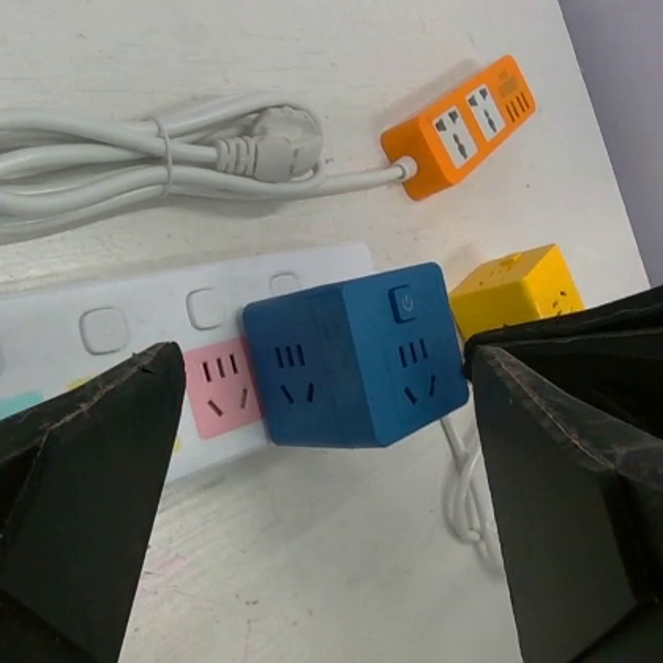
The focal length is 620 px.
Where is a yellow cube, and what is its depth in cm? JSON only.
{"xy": [515, 288], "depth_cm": 36.3}
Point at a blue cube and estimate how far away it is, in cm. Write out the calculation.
Position in the image: (352, 355)
Edge pixels: (339, 283), (376, 448)
Span in the image = √((376 - 339)² + (448 - 283)²) = 169 px
Real span ≈ 5.8 cm
Distance = focal length · real span / span in the image = 620 · 5.8 / 169 = 21.3 cm
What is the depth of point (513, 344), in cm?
20.6
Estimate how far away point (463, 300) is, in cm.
38.9
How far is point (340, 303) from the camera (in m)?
0.212
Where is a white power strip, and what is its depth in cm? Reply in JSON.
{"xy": [13, 363], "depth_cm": 19.2}
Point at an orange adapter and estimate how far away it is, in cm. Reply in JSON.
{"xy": [458, 130], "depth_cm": 39.5}
